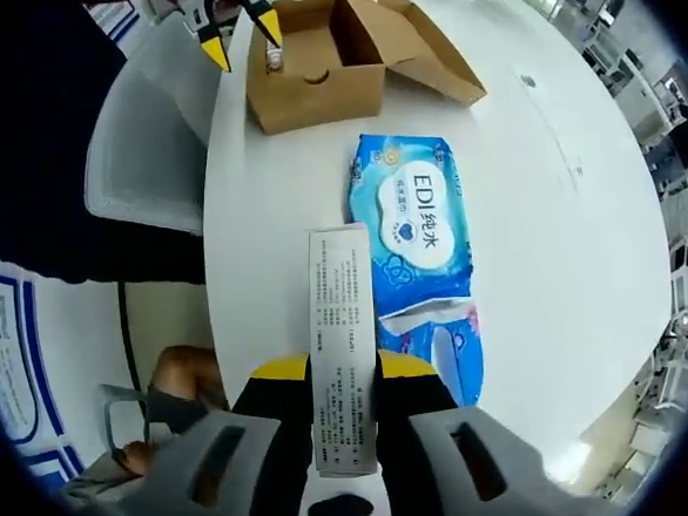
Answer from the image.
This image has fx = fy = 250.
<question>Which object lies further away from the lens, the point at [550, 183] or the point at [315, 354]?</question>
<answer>point at [550, 183]</answer>
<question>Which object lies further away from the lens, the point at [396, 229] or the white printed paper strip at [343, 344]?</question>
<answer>point at [396, 229]</answer>
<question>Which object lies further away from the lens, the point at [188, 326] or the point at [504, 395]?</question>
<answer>point at [188, 326]</answer>
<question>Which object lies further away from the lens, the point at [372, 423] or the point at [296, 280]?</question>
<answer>point at [296, 280]</answer>
